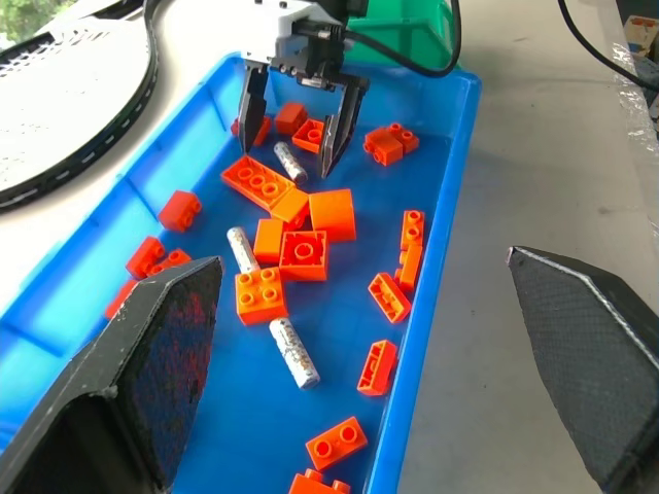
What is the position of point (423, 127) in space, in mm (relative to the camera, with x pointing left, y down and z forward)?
(-82, -106, 353)

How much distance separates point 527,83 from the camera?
0.399 meters

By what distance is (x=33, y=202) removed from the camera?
0.362m

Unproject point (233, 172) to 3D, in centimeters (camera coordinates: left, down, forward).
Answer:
(7.9, -6.3, 33.7)

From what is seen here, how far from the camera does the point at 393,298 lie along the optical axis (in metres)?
0.252

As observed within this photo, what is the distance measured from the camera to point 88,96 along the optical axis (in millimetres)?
441

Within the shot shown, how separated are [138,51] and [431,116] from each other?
1.218ft

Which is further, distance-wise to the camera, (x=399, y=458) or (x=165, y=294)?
(x=399, y=458)

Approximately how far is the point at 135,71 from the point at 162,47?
7.1 cm

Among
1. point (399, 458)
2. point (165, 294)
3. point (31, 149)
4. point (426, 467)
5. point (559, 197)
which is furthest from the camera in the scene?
point (31, 149)

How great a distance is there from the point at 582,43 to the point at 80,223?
494mm

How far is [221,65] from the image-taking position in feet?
1.158

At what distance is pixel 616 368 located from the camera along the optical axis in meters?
0.063

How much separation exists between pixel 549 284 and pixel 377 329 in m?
0.173

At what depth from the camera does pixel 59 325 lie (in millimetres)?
248

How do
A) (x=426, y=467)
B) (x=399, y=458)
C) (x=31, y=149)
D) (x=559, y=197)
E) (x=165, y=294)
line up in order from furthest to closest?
(x=31, y=149) > (x=559, y=197) > (x=426, y=467) > (x=399, y=458) > (x=165, y=294)

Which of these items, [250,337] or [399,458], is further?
[250,337]

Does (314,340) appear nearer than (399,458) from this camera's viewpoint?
No

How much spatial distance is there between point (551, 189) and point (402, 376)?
22.2 centimetres

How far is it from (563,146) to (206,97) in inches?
12.11

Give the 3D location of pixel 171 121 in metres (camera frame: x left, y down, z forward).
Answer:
(0.119, -0.096, 0.307)

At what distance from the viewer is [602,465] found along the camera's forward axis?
0.067 m

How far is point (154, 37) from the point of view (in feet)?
1.689
